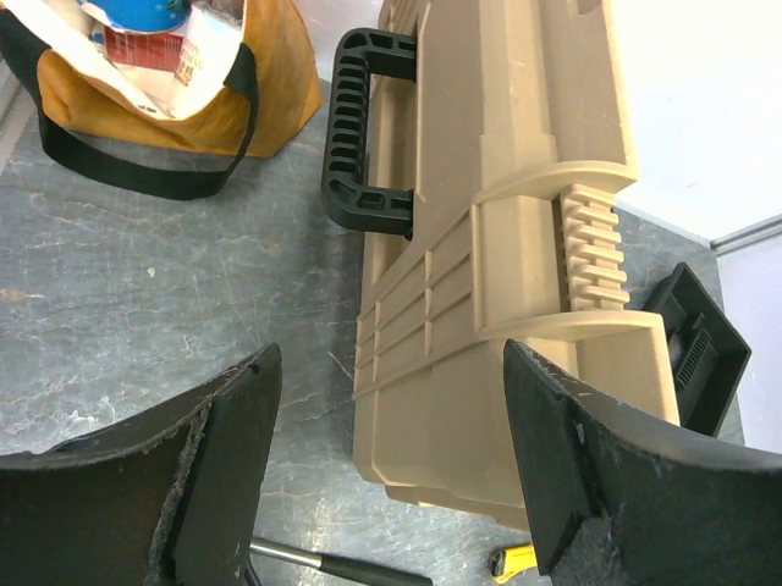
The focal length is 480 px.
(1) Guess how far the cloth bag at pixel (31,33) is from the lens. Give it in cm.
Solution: Around 31.1 cm
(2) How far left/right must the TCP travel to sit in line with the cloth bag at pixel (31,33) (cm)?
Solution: Left 23.7 cm
